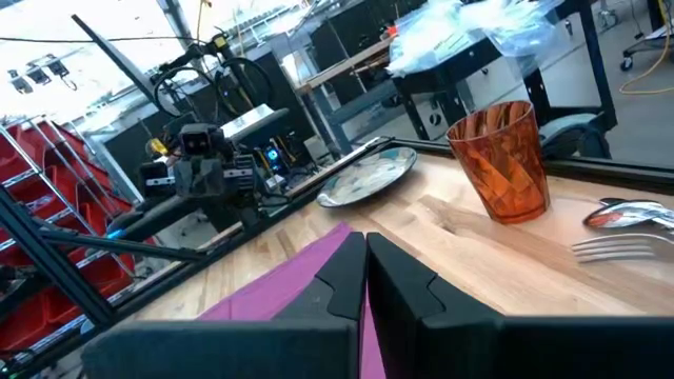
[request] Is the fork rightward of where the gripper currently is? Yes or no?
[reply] Yes.
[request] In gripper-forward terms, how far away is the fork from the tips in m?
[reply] Around 0.157 metres forward.
